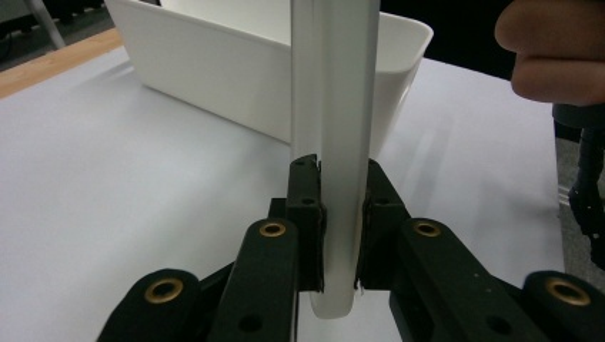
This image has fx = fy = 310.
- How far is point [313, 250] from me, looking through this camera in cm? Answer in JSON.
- {"result_cm": 8.0}
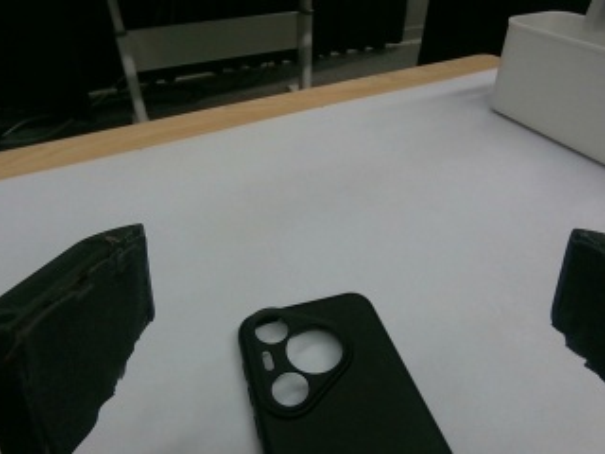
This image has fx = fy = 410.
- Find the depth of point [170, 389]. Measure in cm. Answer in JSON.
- {"result_cm": 20.1}
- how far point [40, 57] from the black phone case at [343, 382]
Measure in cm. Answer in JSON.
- {"result_cm": 169.9}
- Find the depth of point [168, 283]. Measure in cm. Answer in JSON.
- {"result_cm": 25.4}
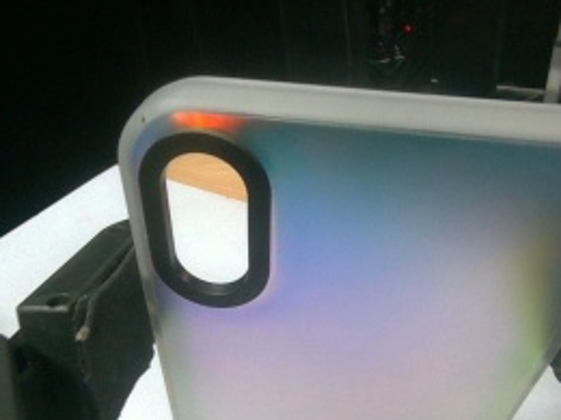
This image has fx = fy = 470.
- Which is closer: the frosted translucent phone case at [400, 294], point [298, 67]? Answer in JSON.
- {"result": "frosted translucent phone case at [400, 294]"}
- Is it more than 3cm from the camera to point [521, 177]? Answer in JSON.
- {"result": true}
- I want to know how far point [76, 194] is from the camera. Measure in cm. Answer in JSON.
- {"result_cm": 58.6}
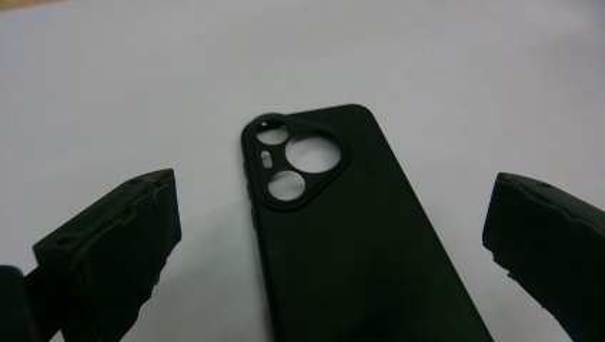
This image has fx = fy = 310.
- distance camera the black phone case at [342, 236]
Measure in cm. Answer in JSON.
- {"result_cm": 13.0}
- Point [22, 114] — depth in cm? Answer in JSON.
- {"result_cm": 19.0}
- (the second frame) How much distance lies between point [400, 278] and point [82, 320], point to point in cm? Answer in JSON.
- {"result_cm": 21.5}
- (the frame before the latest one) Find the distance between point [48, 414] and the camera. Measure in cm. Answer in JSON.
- {"result_cm": 7.2}
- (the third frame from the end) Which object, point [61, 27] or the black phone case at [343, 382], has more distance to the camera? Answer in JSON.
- {"result": "point [61, 27]"}
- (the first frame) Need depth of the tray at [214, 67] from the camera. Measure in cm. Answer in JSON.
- {"result_cm": 25.0}
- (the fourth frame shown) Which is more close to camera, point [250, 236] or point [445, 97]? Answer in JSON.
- {"result": "point [250, 236]"}
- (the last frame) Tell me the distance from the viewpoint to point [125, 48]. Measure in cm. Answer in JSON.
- {"result_cm": 23.2}
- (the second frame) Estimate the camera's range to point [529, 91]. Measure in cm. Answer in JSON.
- {"result_cm": 40.4}
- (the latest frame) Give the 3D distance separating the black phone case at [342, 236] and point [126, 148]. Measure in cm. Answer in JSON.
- {"result_cm": 13.1}
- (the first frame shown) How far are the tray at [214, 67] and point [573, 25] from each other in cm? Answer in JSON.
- {"result_cm": 22.0}
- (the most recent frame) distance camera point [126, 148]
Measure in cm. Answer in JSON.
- {"result_cm": 17.4}
